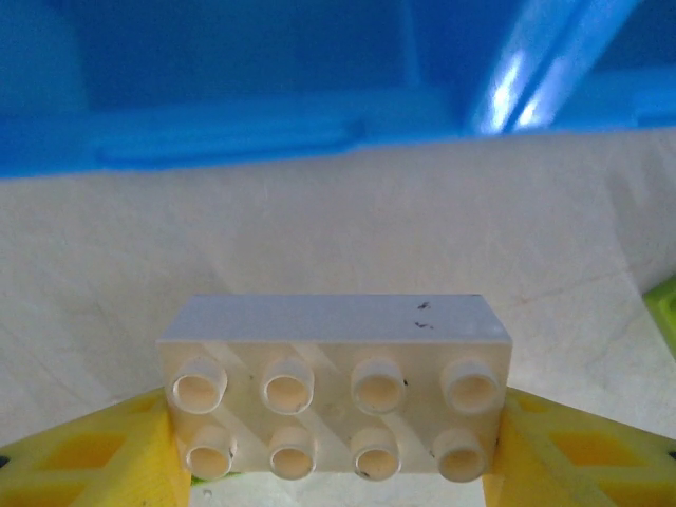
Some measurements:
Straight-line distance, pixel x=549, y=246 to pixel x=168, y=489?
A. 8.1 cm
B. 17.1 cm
B. 17.1 cm
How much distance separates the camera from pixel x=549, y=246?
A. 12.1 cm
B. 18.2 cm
B. 18.2 cm
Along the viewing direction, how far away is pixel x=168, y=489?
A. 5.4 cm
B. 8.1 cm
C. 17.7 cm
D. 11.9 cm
B. 8.1 cm
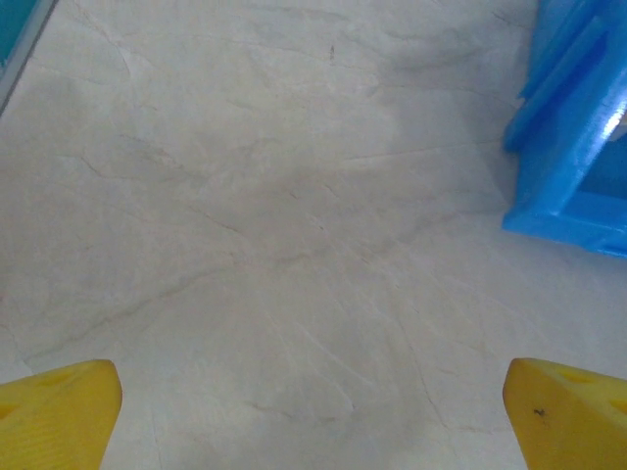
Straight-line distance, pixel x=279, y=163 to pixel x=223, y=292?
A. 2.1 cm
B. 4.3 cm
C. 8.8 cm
C. 8.8 cm
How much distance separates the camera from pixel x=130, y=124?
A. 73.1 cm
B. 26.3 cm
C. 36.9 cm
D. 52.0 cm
B. 26.3 cm
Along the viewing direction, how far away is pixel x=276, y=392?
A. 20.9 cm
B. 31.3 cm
A. 20.9 cm
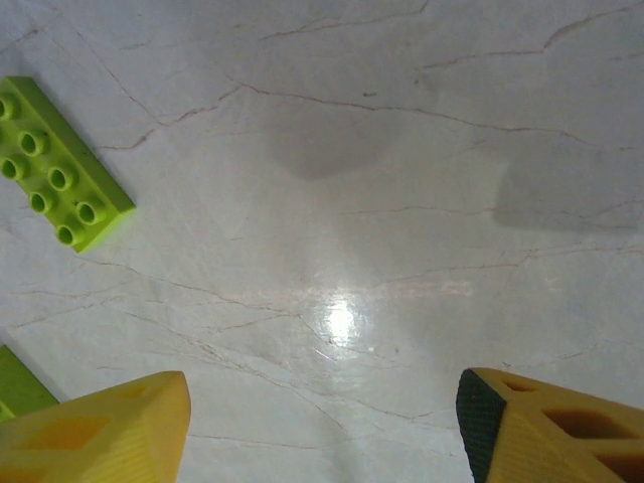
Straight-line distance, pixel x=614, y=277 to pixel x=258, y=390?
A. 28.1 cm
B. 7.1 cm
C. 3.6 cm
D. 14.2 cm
D. 14.2 cm
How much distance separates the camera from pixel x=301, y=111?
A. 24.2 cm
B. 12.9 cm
B. 12.9 cm
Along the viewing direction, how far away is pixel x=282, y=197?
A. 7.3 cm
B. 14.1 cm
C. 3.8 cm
B. 14.1 cm
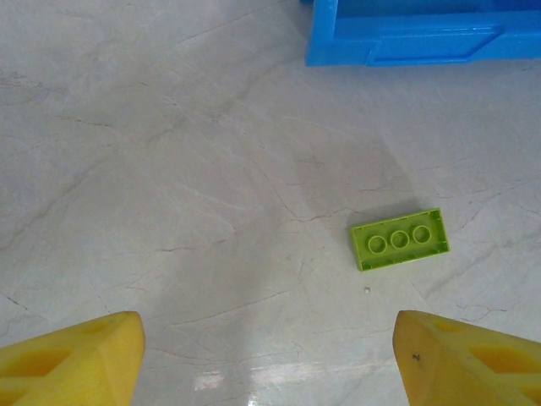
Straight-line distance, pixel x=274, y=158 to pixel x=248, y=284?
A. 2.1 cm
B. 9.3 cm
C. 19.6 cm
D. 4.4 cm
B. 9.3 cm
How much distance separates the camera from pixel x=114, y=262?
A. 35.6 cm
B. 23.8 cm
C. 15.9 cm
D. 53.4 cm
B. 23.8 cm
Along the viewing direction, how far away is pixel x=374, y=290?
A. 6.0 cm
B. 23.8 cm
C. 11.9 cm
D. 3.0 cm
B. 23.8 cm
